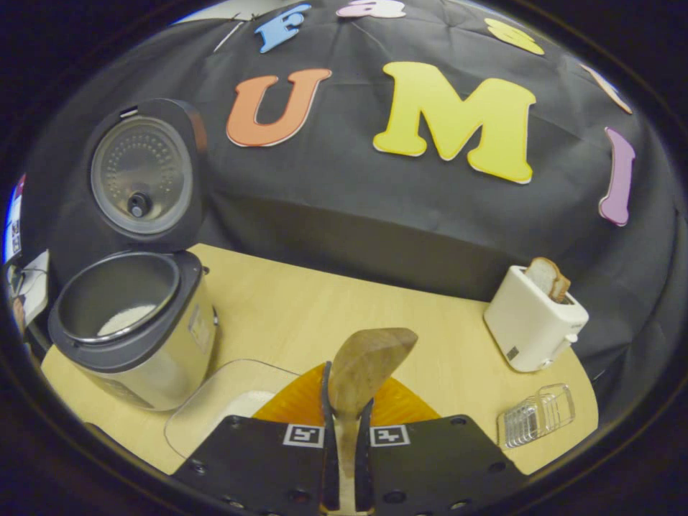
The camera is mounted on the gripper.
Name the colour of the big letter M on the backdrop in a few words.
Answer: Yellow
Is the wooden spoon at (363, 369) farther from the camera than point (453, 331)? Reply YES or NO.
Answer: NO
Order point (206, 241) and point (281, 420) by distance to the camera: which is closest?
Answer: Comparing point (206, 241) with point (281, 420), the nearer to the camera is point (281, 420).
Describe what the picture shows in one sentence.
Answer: A gripper holds a wooden utensil over a light wooden table with kitchen appliances on it, in front of a black cloth decorated with colourful letters.
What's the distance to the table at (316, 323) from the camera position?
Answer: The camera is separated from the table at (316, 323) by 0.429 m.
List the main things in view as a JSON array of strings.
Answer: ["rice cooker", "wooden spoon", "toaster", "bread", "wire rack", "clear tray", "table", "black cloth", "colourful letters", "gripper"]
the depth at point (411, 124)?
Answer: Along the camera's viewing axis, point (411, 124) is 0.437 m out.
